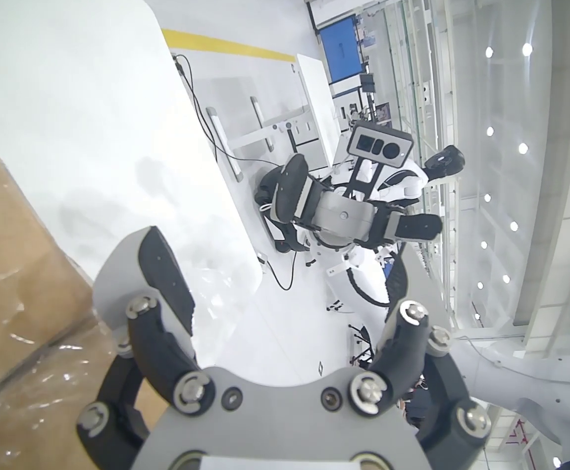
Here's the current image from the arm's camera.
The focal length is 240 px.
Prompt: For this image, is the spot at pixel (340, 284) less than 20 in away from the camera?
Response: yep

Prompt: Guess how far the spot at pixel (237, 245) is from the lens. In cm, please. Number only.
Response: 52.1

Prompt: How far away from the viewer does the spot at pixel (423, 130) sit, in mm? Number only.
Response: 6288

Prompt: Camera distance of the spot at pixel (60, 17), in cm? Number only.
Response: 24.1

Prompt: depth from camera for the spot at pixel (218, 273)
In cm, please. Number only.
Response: 45.6

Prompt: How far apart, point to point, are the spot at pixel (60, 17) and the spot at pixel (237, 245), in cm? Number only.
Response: 42.6

